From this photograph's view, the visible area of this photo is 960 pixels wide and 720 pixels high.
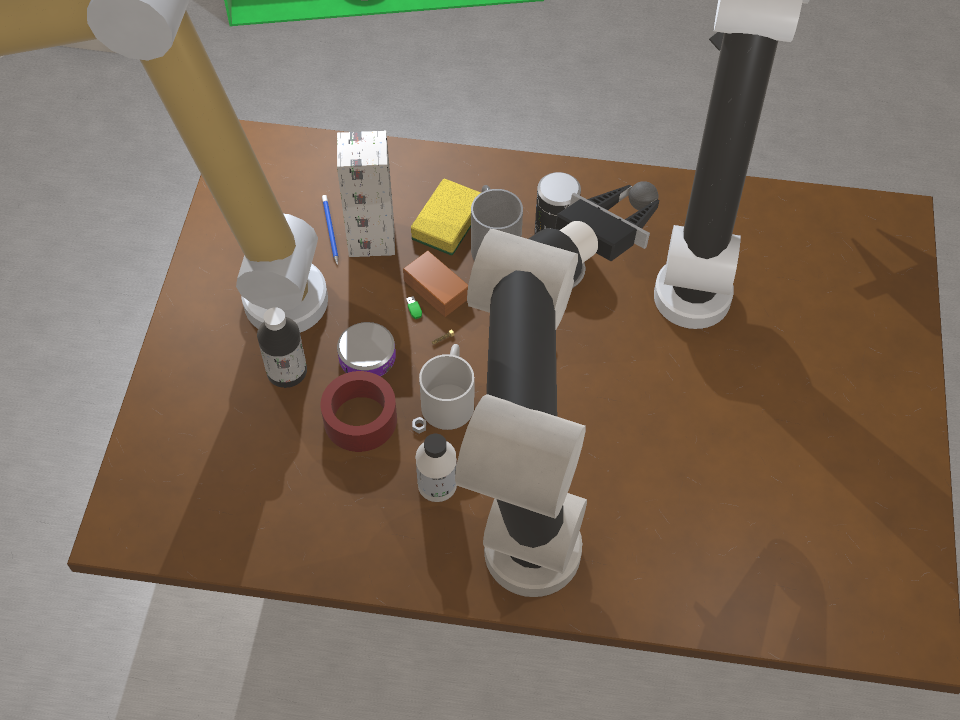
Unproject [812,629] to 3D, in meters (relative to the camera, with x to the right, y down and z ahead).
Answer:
(0.438, 0.355, 1.669)

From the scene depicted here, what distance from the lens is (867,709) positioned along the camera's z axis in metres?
2.245

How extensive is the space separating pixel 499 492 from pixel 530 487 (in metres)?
0.037

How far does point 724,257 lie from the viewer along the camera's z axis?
1828mm

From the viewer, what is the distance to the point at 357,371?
182.6cm

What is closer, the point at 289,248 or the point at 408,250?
the point at 289,248

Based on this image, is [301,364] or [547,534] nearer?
[547,534]

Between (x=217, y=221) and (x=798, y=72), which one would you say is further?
(x=798, y=72)

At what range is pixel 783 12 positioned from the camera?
1551mm

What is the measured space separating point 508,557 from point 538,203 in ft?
1.842

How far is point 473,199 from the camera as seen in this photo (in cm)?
202.0

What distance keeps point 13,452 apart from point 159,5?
137.1 cm

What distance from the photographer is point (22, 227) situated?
282.1 cm

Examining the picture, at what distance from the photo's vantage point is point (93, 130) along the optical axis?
297.9cm

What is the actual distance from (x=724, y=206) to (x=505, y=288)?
444 mm

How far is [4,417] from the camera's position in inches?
100.71

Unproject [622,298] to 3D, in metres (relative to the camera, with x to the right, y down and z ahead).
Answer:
(0.220, -0.095, 1.957)
